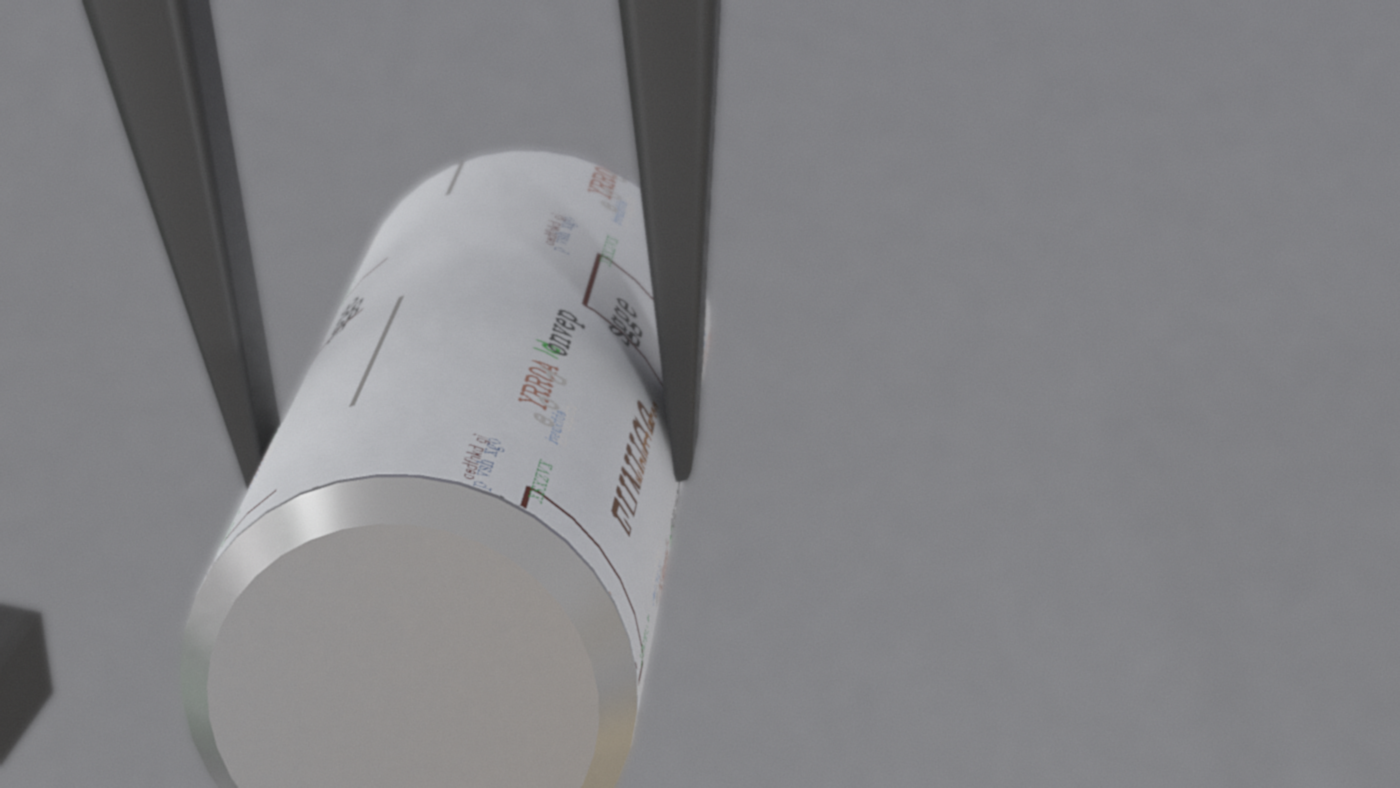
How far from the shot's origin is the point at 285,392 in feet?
7.037

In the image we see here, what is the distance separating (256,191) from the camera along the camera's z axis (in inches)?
91.61

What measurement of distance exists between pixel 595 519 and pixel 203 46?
3.31 inches

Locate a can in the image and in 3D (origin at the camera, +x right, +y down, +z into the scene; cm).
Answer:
[455, 507], at (-2.7, 1.3, 38.6)

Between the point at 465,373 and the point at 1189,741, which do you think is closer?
the point at 465,373

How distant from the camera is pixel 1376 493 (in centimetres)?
206.2

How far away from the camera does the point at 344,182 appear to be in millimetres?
2336

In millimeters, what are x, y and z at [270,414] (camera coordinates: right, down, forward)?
(-57, 3, 456)

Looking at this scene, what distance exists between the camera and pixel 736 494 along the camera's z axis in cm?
206.2

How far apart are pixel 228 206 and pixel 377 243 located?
2.10 inches

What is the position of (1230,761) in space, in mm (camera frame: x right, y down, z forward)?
(287, 199, 1874)

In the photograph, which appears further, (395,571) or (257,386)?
(257,386)

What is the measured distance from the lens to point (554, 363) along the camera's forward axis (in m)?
0.430

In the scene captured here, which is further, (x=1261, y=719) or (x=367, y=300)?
(x=1261, y=719)

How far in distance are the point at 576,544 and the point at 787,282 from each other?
6.076 ft

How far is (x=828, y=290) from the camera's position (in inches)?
87.89

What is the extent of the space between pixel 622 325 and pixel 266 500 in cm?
7.4

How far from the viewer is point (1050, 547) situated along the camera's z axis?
202.1 cm
